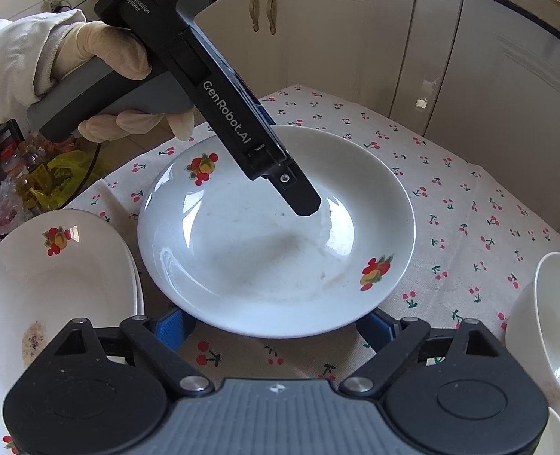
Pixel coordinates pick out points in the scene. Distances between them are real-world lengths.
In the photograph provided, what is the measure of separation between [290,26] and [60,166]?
0.989 metres

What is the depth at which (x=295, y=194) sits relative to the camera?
149mm

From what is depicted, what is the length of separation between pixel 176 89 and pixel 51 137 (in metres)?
0.107

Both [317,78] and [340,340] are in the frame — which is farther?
[317,78]

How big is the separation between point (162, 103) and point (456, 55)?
0.504 m

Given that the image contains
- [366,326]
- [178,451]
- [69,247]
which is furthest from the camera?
[69,247]

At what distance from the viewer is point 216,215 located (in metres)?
0.178

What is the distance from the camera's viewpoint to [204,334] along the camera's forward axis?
15.0 cm

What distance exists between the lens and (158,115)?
0.165 metres

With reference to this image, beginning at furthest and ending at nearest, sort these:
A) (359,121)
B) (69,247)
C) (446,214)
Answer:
(359,121) > (446,214) > (69,247)

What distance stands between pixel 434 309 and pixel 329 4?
61.2cm

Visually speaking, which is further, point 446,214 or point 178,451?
point 446,214

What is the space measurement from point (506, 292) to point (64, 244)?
34.5cm

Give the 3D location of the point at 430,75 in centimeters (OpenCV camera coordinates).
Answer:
(29.1, -29.7, 42.3)

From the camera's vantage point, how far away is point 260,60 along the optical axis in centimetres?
68.1

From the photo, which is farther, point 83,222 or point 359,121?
point 359,121

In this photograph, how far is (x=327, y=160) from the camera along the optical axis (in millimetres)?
198

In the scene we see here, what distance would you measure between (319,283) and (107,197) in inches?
8.10

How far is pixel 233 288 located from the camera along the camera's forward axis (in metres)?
0.149

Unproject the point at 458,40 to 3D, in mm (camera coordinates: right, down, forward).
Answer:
(319, -338, 338)

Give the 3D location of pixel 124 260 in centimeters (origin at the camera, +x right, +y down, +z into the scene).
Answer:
(-8.3, 1.7, 13.3)

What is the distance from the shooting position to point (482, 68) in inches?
13.28

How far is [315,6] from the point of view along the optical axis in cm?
47.5
